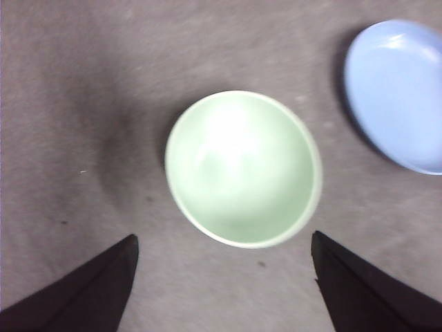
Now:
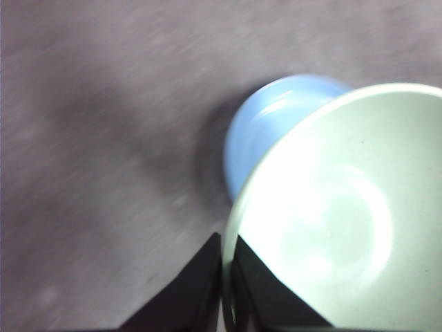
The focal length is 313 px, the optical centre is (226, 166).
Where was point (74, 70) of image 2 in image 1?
out of view
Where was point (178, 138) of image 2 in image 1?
[301, 51]
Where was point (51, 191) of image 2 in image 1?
[207, 67]
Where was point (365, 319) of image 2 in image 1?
out of view
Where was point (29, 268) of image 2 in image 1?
hidden
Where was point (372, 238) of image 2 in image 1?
out of view
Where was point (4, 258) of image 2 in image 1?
[172, 105]
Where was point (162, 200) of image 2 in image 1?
[285, 94]
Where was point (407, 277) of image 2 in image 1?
out of view
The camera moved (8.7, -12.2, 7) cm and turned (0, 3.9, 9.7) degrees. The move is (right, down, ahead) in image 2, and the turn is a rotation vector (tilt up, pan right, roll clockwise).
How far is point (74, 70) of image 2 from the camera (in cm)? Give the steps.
Match in image 1: out of view, so can't triangulate
Depth ≈ 30.3 cm
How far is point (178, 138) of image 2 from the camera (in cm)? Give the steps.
Match in image 1: (301, 51)
Lens distortion: small
With the camera's turn undone = (301, 51) rotated by (0, -3.9, -9.7) degrees = (259, 43)
Disparity in y = 43 - 138 = -95 px
Pixels from centre = 43 - 166 = -123 px
Depth = (focal length · move down - pixels from centre · move ahead) / disparity = (313 · (-12.2) - (-123) · 7) / (-95) = (-3818.6 - (-861)) / (-95) = -2957.6 / (-95) = 31.1 cm
